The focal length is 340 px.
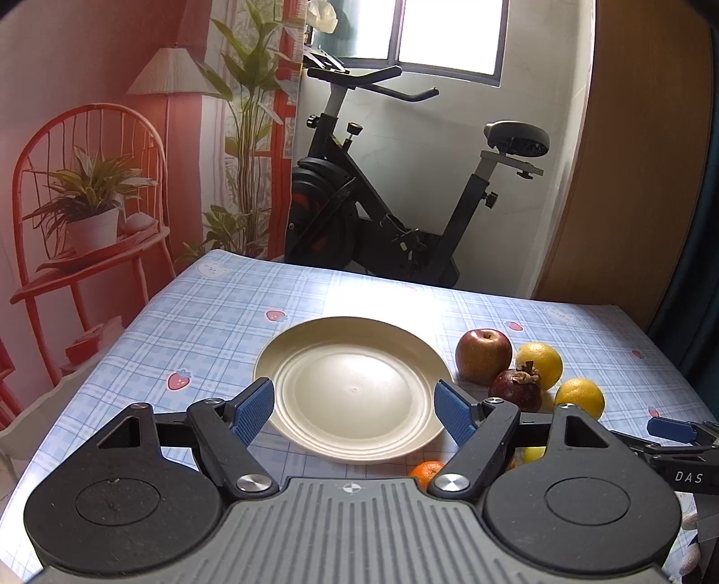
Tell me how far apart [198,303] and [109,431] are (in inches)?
15.39

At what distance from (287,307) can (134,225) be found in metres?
0.528

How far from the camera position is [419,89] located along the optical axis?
110.8 centimetres

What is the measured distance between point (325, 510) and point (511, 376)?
30.2 cm

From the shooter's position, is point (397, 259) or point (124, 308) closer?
point (124, 308)

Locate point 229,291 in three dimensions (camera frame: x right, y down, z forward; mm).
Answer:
(-184, -14, 468)

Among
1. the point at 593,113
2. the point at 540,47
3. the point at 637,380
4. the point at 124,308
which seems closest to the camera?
the point at 637,380

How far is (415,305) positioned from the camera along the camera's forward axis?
0.498 metres

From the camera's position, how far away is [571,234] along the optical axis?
0.597 m

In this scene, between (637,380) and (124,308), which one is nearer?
(637,380)

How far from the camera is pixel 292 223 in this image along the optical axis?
128.3 cm

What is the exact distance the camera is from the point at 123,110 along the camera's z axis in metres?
0.511

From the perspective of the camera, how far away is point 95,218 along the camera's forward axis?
56.2cm

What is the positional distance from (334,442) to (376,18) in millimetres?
1703

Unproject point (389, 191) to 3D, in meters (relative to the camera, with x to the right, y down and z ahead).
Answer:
(0.146, -0.464, 1.366)

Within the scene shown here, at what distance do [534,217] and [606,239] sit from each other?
0.612m

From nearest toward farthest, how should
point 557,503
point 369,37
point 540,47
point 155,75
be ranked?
point 557,503 < point 155,75 < point 540,47 < point 369,37

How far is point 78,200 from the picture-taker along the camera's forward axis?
1.664 feet

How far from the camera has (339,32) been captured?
1252 millimetres

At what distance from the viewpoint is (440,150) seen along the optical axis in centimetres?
119.4

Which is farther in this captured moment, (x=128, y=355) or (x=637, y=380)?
(x=637, y=380)

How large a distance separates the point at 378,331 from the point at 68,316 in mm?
716

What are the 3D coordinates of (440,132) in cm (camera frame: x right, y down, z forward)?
(33.0, -65.7, 116.0)
